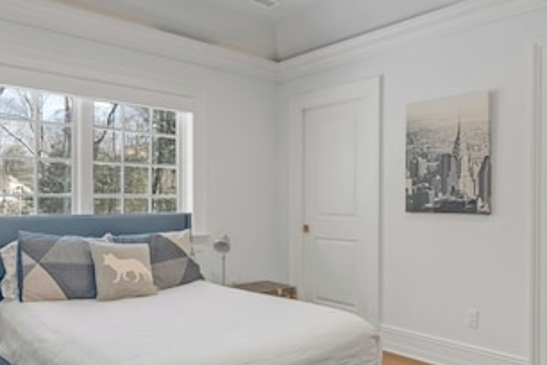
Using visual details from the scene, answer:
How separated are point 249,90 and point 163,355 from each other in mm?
3299

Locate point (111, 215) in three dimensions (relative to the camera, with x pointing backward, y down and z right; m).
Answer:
(-3.63, 0.25, -1.19)

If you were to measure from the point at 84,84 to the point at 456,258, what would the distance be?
9.65 feet

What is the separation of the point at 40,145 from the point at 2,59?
62cm

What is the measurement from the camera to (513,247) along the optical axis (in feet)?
10.8

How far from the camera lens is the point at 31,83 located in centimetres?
340

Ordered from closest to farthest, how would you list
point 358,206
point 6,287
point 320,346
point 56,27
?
point 320,346
point 6,287
point 56,27
point 358,206

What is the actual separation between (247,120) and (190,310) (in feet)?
8.07

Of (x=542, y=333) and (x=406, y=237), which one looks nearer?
(x=542, y=333)

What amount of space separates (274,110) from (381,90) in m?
1.24

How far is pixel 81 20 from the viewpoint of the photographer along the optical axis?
11.8 ft

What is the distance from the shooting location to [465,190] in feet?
11.5

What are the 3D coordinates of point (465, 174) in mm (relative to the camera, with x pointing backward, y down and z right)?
(-3530, -46, 1313)

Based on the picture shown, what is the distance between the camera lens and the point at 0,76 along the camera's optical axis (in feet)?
10.7

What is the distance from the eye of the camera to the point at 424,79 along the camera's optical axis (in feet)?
12.6

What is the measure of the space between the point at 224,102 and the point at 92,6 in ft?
4.47

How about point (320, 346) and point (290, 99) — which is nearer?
point (320, 346)

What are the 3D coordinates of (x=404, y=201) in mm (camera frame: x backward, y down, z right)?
(-3897, 153, 996)

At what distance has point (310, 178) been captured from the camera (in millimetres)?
4683

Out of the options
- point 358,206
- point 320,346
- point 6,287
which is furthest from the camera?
point 358,206

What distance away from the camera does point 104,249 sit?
3050 millimetres

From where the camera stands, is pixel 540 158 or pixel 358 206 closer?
pixel 540 158

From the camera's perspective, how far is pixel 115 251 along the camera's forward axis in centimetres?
307
